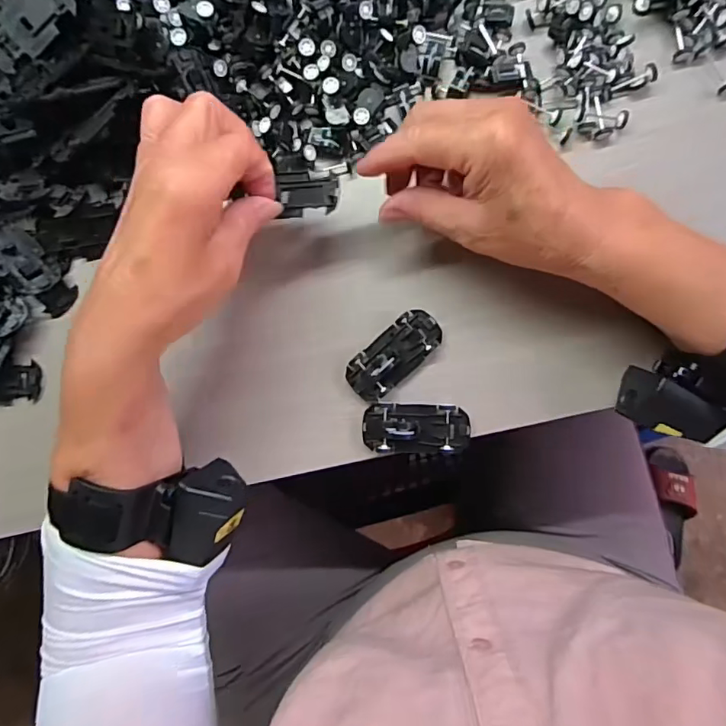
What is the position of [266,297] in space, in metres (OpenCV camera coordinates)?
(-0.062, -0.043, 0.329)

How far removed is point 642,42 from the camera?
304mm

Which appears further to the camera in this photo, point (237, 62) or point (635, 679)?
point (237, 62)

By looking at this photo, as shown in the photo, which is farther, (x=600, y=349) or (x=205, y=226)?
(x=600, y=349)

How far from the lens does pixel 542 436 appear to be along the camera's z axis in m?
0.550

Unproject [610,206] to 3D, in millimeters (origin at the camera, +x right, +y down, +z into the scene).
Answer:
(125, -79, 254)

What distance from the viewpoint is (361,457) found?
0.323m

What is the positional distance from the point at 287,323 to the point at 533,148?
0.579 feet

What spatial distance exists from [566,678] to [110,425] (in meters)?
0.255

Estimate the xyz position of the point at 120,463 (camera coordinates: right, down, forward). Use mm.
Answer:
(-124, 51, 268)

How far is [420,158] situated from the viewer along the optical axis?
251 mm

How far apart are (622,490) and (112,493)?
462 millimetres

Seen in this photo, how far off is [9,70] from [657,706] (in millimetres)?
495

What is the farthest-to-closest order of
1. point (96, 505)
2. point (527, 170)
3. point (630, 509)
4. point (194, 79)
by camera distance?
point (630, 509)
point (194, 79)
point (96, 505)
point (527, 170)

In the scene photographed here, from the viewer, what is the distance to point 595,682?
0.250 metres

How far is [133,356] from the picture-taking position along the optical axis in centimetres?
23.7

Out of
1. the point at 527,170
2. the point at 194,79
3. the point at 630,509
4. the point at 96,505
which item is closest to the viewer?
the point at 527,170

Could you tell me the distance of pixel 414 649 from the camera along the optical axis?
1.022 feet

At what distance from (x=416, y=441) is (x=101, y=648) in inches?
8.19

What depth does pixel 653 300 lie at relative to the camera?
253 millimetres

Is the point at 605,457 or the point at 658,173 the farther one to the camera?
the point at 605,457

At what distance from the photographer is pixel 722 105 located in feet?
1.001

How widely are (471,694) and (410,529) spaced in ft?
2.630
